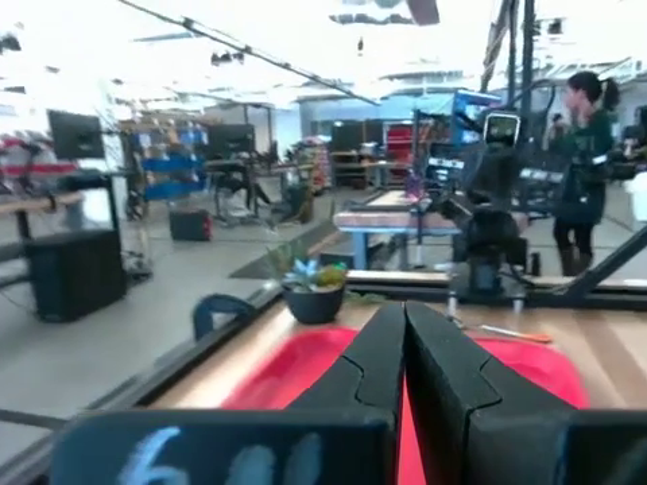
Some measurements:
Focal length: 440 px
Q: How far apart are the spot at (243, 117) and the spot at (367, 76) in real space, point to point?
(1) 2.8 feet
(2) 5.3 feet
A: 2
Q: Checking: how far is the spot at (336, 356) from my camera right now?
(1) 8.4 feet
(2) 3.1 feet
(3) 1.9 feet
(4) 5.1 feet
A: 3
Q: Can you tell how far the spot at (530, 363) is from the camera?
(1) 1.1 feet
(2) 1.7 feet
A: 2
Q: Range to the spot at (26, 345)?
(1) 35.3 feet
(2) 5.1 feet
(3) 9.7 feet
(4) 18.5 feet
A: 3
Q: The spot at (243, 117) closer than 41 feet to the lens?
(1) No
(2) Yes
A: 2
